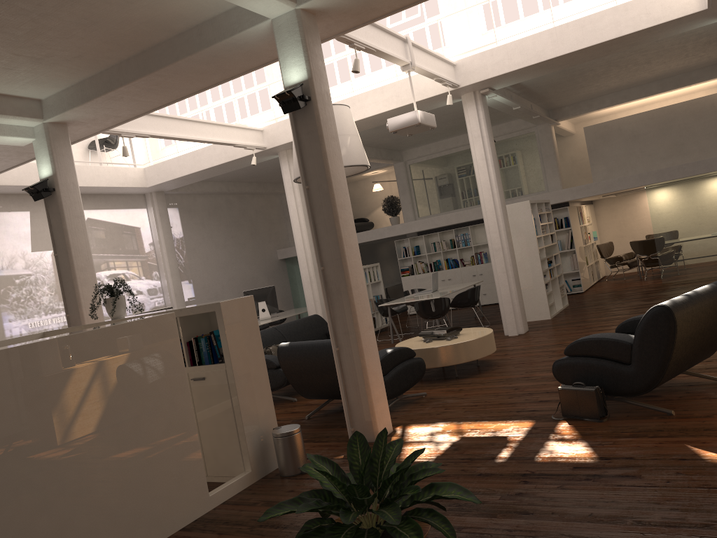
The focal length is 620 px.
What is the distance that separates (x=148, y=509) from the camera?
5300 mm

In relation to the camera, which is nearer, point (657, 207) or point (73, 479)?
point (73, 479)

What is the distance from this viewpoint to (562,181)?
59.7ft

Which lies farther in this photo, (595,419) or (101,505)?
(595,419)

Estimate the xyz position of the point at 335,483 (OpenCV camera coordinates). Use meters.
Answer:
(-0.14, 1.35, 3.92)

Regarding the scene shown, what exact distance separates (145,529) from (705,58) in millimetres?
15793

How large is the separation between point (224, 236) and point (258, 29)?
1308cm

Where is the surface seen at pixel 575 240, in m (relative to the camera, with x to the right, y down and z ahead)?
(6.16, -0.81, 17.64)

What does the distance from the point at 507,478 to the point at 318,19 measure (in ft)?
18.1

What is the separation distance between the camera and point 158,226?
17.3 meters

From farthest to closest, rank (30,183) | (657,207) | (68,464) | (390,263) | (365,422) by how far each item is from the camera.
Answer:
(390,263) > (657,207) > (30,183) > (365,422) > (68,464)

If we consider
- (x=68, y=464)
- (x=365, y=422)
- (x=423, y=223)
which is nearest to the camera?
(x=68, y=464)

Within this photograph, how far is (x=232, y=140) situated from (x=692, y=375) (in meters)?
9.89

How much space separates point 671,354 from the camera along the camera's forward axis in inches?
235

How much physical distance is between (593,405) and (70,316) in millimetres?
7571

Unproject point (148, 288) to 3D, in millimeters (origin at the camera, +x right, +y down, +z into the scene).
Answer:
(-5752, 528, 17031)

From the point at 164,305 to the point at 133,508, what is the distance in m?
12.8

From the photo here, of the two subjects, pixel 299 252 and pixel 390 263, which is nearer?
pixel 299 252

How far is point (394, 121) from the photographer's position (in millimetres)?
9873

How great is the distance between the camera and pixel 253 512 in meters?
5.64

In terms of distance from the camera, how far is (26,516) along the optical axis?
4.42m

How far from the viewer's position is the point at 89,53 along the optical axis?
26.3 ft

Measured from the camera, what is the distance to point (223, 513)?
576 cm
